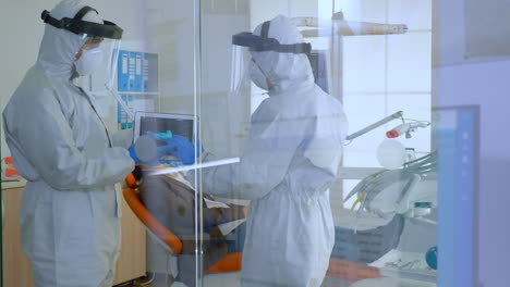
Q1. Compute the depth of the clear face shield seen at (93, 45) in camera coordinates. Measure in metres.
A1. About 3.23 metres.

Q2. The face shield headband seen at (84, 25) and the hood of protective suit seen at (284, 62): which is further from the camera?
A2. The face shield headband.

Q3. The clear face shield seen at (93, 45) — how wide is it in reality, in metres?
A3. About 0.20 metres.

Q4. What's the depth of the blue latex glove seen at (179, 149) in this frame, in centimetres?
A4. About 298 centimetres.

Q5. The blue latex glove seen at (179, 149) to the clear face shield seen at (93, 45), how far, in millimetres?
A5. About 575 millimetres.

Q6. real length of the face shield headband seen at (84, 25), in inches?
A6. About 12 inches.

